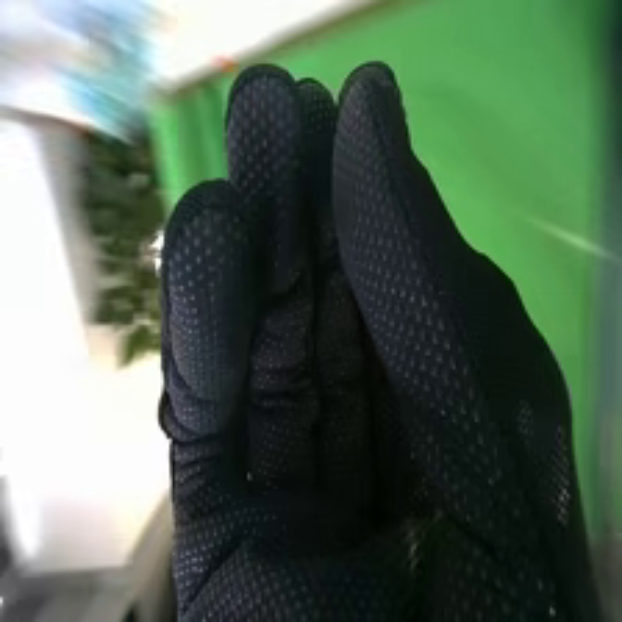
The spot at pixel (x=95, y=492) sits 8.3 ft from the camera.
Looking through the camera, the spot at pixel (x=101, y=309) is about 8.3 ft away.
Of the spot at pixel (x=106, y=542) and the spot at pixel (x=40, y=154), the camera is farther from the spot at pixel (x=106, y=542).
